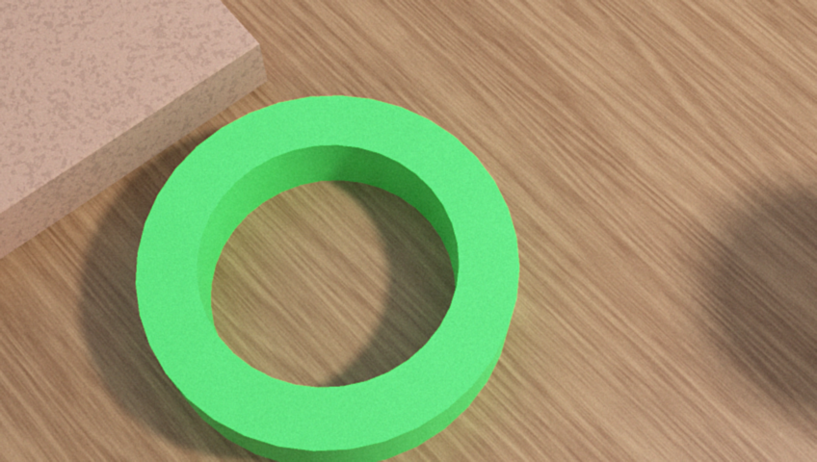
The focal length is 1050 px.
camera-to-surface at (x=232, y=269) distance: 32.9 centimetres
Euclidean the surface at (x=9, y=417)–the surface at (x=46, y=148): 8.1 centimetres
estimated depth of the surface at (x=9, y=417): 30.9 centimetres
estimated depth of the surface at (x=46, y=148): 31.9 centimetres
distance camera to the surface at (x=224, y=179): 31.5 centimetres
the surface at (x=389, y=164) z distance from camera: 32.2 centimetres
